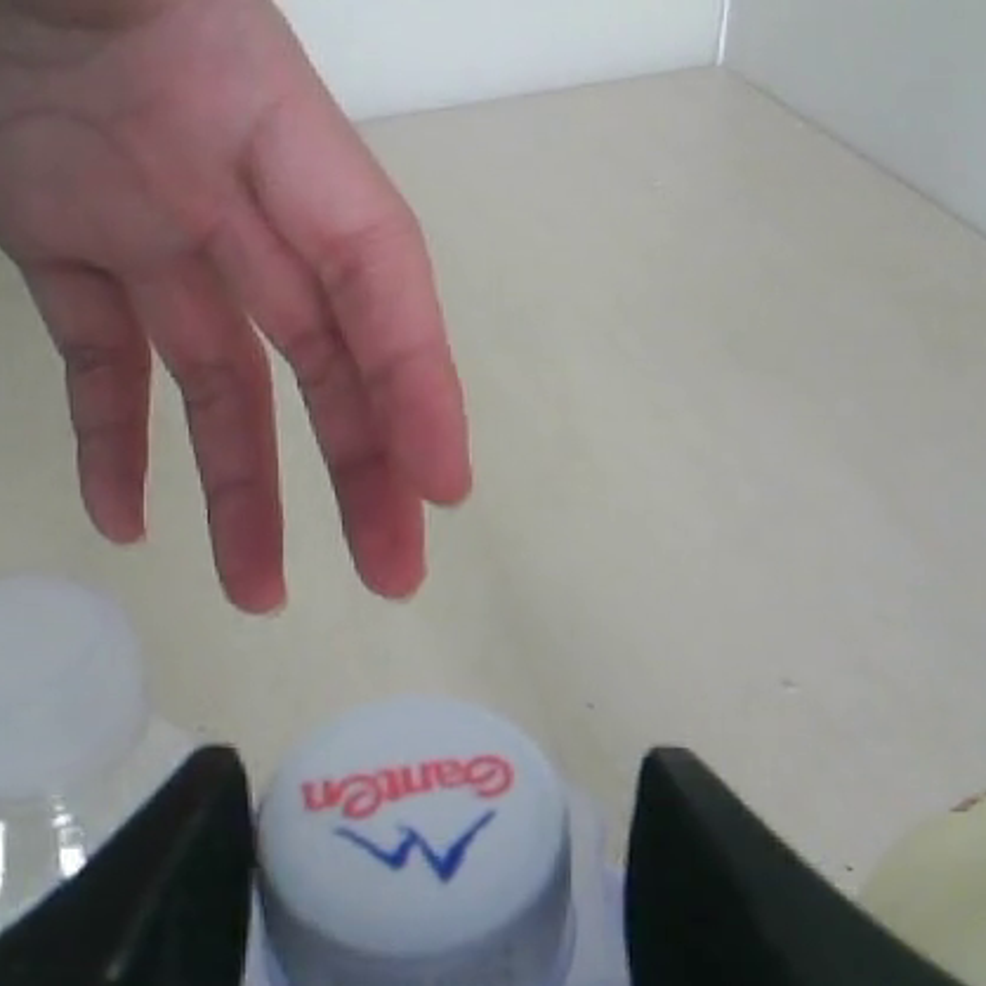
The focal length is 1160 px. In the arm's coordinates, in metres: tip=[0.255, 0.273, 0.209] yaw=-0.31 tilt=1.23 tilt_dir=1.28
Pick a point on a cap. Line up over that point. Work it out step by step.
Cap: pixel (413, 862)
Going straight down, the gripper lands at: (449, 828)
Gap right in the picture: about -0.003 m
Gap up in the picture: about -0.006 m
Picture right, in the arm's axes = (cos(yaw), sin(yaw)) = (cos(-0.31), sin(-0.31)) = (0.952, -0.305)
Picture up, in the arm's axes = (-sin(yaw), cos(yaw)) = (0.305, 0.952)
Move = gap right * picture right + gap up * picture up = -0.003 * (0.952, -0.305) + (-0.006) * (0.305, 0.952) = (-0.005, -0.005) m
Goal = tip + move = (0.255, 0.273) + (-0.005, -0.005) = (0.250, 0.268) m
Distance to move = sqrt((-0.005)^2 + (-0.005)^2) = 0.007 m
Lined up already (within 0.02 m)? 0.007 < 0.02, so yes
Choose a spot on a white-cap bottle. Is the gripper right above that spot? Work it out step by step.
White-cap bottle: pixel (22, 685)
Going straight down, the gripper lands at: (449, 828)
Gap right in the picture: about -0.062 m
Gap up in the picture: about 0.041 m
Picture right, in the arm's axes = (cos(yaw), sin(yaw)) = (cos(-0.31), sin(-0.31)) = (0.952, -0.305)
Picture up, in the arm's axes = (-sin(yaw), cos(yaw)) = (0.305, 0.952)
Move = gap right * picture right + gap up * picture up = -0.062 * (0.952, -0.305) + 0.041 * (0.305, 0.952) = (-0.047, 0.058) m
Goal = tip + move = (0.255, 0.273) + (-0.047, 0.058) = (0.208, 0.331) m
Distance to move = sqrt((-0.047)^2 + 0.058^2) = 0.075 m
Lined up (within 0.02 m)? 0.075 >= 0.02, so no
